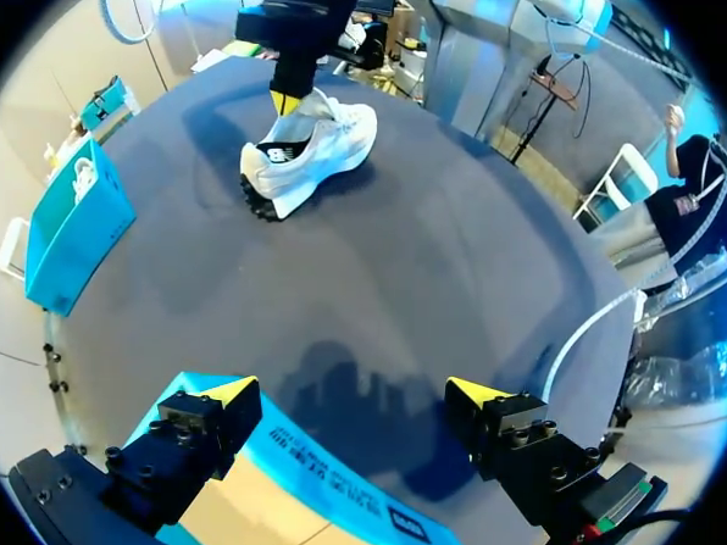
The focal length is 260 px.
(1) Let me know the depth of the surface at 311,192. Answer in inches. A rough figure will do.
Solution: 15 inches
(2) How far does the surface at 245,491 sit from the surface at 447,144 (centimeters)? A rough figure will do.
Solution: 70 centimeters
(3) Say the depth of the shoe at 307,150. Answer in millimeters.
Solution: 320 millimeters
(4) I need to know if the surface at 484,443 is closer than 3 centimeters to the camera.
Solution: No
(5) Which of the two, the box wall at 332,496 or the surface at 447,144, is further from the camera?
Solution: The surface at 447,144
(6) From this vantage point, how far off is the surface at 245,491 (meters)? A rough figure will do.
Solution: 0.22 meters
